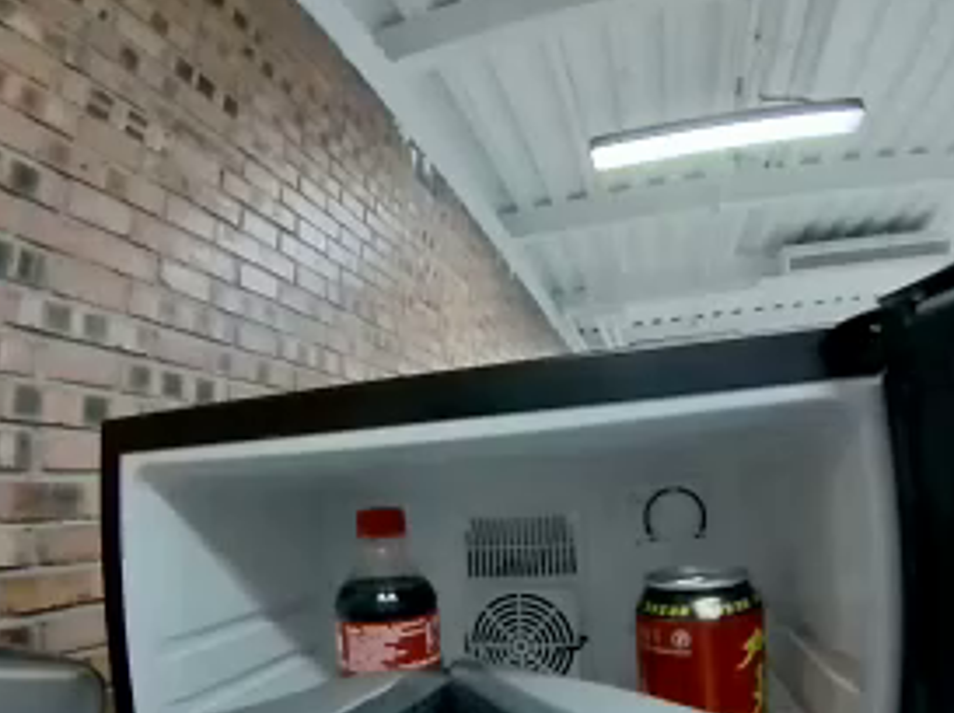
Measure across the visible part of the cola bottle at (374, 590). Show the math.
True size ≈ 5.2 cm
Endpoints: (340, 590), (431, 590)
Apparent size = 431 − 340 = 91 px
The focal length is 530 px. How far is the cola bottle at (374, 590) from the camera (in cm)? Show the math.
Depth = focal length × true size / apparent size = 530 × 5.2 / 91 = 30.3 cm
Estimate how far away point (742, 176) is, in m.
2.577
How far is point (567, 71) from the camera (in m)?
1.892
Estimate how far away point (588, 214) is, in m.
2.862
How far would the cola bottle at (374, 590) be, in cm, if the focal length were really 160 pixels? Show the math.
Depth = focal length × true size / apparent size = 160 × 5.2 / 91 = 9.1 cm
